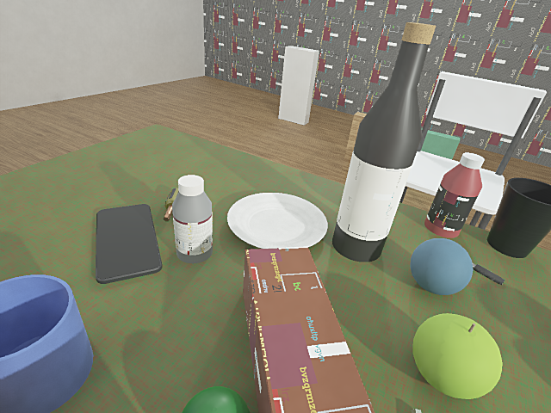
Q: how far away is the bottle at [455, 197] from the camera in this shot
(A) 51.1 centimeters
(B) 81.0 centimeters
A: (A) 51.1 centimeters
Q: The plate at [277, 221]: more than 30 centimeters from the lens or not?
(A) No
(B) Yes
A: (B) Yes
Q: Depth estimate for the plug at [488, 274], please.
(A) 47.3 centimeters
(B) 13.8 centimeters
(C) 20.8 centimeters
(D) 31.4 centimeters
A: (A) 47.3 centimeters
